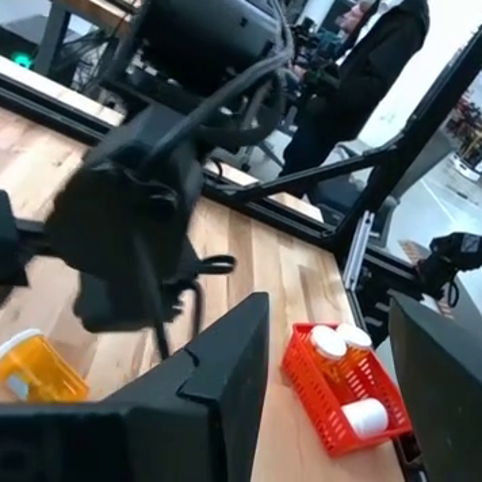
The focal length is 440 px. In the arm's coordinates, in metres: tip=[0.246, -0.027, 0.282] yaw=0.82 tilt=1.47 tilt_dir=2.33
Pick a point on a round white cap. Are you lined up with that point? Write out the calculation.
Round white cap: at (326, 340)
Spot straight below the gripper: below the picture
Offset right in the picture ≈ 0.150 m
Offset up in the picture ≈ 0.313 m
Picture right, in the arm's axes = (cos(yaw), sin(yaw)) = (cos(0.82), sin(0.82)) = (0.682, 0.731)
Picture up, in the arm's axes = (-sin(yaw), cos(yaw)) = (-0.731, 0.682)
Move = offset right × picture right + offset up × picture up = 0.150 × (0.682, 0.731) + 0.313 × (-0.731, 0.682) = (-0.127, 0.323) m
Target = tip + move = (0.246, -0.027) + (-0.127, 0.323) = (0.119, 0.296) m
Distance to move = √((-0.127)² + 0.323²) = 0.347 m
Lined up (within 0.02 m)? 0.347 ≥ 0.02, so no
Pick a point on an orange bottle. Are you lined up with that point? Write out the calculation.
Orange bottle: at (29, 367)
Spot straight below the gripper: below the picture
Offset right in the picture ≈ -0.105 m
Offset up in the picture ≈ 0.167 m
Picture right, in the arm's axes = (cos(yaw), sin(yaw)) = (cos(0.82), sin(0.82)) = (0.682, 0.731)
Picture up, in the arm's axes = (-sin(yaw), cos(yaw)) = (-0.731, 0.682)
Move = offset right × picture right + offset up × picture up = -0.105 × (0.682, 0.731) + 0.167 × (-0.731, 0.682) = (-0.194, 0.037) m
Target = tip + move = (0.246, -0.027) + (-0.194, 0.037) = (0.052, 0.010) m
Distance to move = √((-0.194)² + 0.037²) = 0.197 m
Lined up (within 0.02 m)? 0.197 ≥ 0.02, so no
